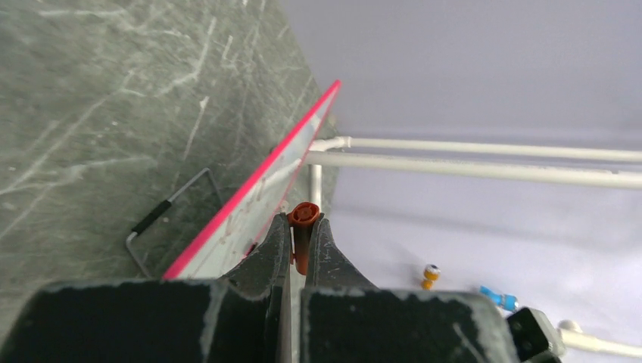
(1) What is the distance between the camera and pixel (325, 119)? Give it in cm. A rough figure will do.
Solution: From the viewpoint of this photo, pixel (325, 119) is 89 cm away.
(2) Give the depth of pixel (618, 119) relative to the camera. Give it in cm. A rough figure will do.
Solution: Pixel (618, 119) sits 71 cm from the camera.
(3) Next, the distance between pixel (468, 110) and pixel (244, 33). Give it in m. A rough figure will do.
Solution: The estimated distance from pixel (244, 33) to pixel (468, 110) is 0.55 m.
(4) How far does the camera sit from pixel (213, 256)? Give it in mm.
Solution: Looking through the camera, pixel (213, 256) is about 265 mm away.
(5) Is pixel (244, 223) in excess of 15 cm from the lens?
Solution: yes
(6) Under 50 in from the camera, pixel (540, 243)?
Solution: yes
